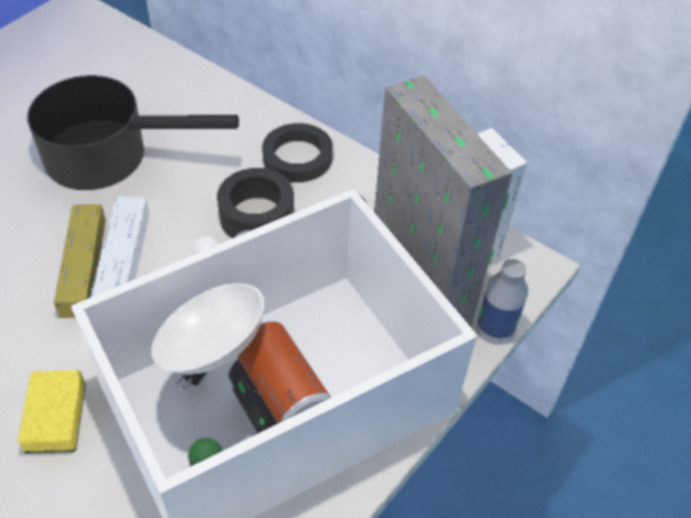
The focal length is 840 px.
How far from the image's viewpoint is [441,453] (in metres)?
1.800

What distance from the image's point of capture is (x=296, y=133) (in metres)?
1.368

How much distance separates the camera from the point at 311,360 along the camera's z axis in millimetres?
1110

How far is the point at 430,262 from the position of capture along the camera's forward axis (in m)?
1.067

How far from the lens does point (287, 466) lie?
0.923 m

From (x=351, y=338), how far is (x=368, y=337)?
23 millimetres

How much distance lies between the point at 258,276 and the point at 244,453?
29.6cm

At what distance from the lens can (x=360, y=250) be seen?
111.3 cm

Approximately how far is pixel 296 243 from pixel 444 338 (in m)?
0.227

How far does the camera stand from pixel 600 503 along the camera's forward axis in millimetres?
1746

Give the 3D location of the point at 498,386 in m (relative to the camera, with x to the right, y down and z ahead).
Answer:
(0.338, 0.284, 1.911)

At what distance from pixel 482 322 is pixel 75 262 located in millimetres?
564

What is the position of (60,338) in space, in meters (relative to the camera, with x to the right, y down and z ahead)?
(-0.388, 0.109, 1.119)

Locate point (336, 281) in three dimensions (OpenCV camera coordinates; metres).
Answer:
(-0.014, 0.031, 1.192)

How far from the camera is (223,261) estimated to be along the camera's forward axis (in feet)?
3.357

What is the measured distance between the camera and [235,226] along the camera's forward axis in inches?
47.78

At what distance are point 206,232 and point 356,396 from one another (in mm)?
461
